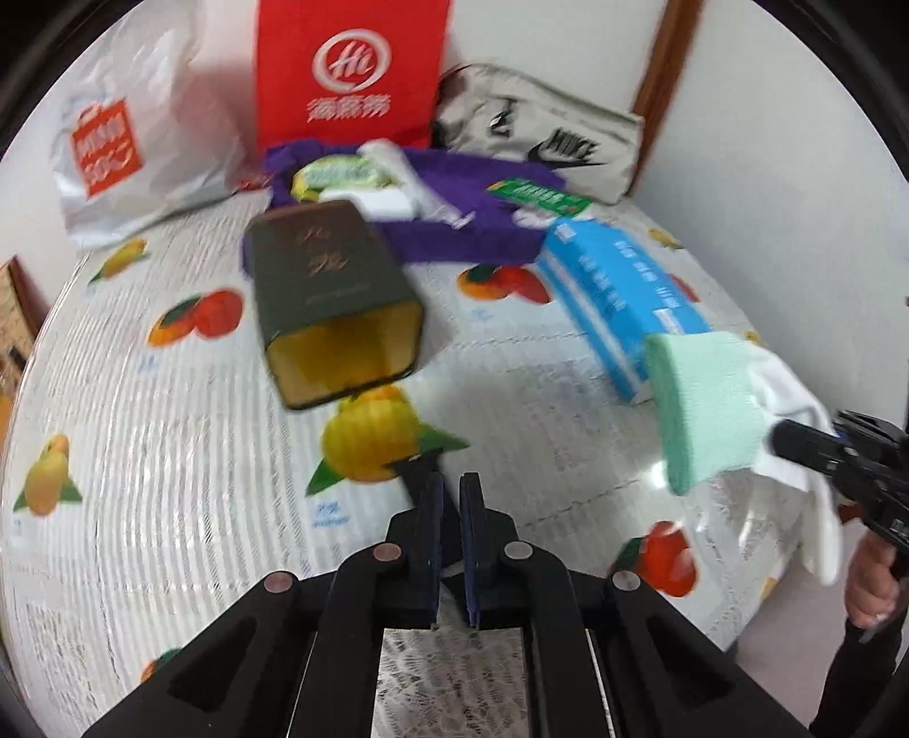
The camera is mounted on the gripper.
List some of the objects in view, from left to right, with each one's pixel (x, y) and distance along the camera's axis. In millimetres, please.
1. green packet: [336, 171], 251 mm
2. dark green tin box: [338, 317], 143 mm
3. white Nike bag: [490, 109], 353 mm
4. purple tray: [493, 237], 268 mm
5. green packet: [517, 191], 372 mm
6. blue box: [610, 286], 217 mm

